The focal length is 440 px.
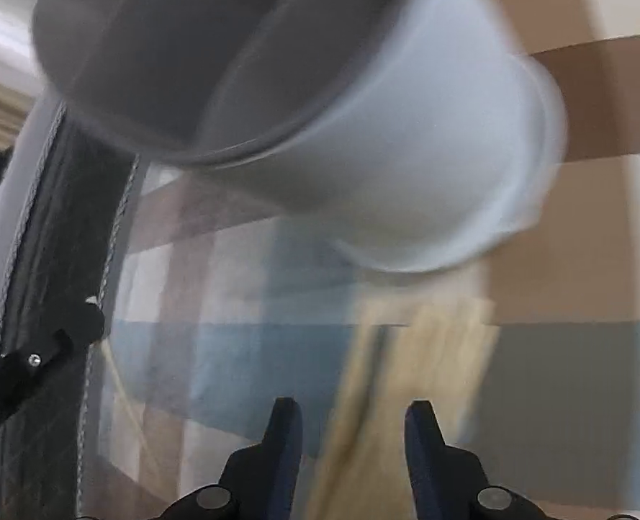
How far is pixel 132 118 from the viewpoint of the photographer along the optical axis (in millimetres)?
123

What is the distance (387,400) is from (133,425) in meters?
0.233

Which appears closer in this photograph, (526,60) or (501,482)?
(501,482)

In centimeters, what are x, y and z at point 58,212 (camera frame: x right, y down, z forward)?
(-43.0, -8.6, 63.8)

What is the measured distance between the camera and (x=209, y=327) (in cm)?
27.0

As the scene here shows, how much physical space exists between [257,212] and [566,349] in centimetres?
19.4

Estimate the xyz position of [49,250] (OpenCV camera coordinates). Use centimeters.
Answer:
(-43.8, -2.4, 62.2)

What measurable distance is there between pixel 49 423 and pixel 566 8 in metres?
0.794

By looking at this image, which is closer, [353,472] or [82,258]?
[353,472]

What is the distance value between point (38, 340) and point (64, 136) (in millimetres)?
627

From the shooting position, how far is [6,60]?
2548mm

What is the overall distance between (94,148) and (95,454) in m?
0.544

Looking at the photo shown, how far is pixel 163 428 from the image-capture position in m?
0.278

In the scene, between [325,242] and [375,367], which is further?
[325,242]

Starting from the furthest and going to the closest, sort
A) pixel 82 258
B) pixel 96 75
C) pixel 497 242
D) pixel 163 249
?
1. pixel 82 258
2. pixel 163 249
3. pixel 497 242
4. pixel 96 75

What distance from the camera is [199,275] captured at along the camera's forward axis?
0.296 meters

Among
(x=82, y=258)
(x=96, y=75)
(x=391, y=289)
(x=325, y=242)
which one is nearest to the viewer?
(x=96, y=75)

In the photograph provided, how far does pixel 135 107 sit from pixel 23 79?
392.0 centimetres

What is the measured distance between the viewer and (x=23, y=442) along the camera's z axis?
0.544m

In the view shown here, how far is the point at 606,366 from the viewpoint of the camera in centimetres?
12.0

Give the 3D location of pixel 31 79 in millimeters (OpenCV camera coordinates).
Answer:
(-2373, -1518, 2860)

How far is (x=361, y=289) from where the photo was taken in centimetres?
19.9

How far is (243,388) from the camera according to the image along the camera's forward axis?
23.2cm
